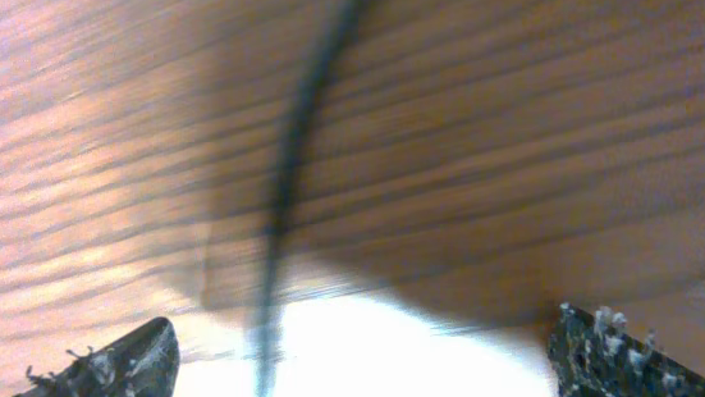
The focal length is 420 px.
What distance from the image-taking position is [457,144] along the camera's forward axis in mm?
95

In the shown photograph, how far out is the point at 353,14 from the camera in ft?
0.31

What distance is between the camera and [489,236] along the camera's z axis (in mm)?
97

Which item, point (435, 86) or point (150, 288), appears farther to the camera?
point (150, 288)

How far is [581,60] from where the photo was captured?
3.48 inches

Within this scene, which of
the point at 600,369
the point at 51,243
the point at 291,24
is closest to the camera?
the point at 600,369

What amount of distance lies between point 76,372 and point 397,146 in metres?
0.08

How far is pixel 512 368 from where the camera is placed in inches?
3.96

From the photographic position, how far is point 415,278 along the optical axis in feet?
0.33

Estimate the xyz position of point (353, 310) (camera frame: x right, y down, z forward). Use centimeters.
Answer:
(0.0, 2.9, 10.5)

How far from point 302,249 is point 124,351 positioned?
0.04 metres

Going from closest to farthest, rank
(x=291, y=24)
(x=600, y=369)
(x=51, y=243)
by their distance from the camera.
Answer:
(x=600, y=369) → (x=291, y=24) → (x=51, y=243)

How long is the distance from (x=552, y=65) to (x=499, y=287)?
0.05m

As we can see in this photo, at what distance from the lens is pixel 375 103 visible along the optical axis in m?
0.10

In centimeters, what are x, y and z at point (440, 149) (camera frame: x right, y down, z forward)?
(2.0, -1.1, 9.6)

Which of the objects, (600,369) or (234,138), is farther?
(234,138)

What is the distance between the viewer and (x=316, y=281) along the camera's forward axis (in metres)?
0.11

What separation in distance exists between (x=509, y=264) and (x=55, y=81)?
0.413 feet

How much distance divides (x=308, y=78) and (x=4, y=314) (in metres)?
0.12

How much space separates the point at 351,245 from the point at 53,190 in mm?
86

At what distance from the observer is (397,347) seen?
0.10 metres

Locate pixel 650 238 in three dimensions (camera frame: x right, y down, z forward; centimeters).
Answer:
(6.6, 0.9, 9.1)

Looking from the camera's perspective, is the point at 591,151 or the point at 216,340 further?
the point at 216,340
